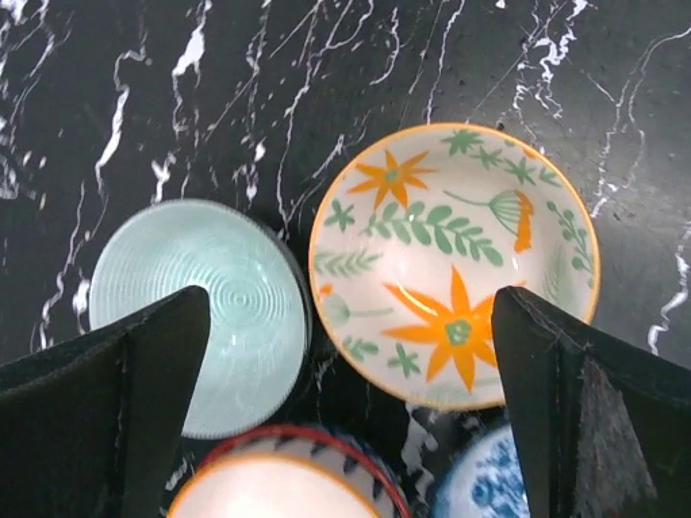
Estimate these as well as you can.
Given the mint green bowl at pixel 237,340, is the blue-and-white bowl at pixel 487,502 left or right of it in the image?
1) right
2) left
1)
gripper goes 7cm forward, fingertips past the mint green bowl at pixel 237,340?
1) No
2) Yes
2)
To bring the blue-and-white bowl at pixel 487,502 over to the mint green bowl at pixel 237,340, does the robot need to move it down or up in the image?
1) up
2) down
1)
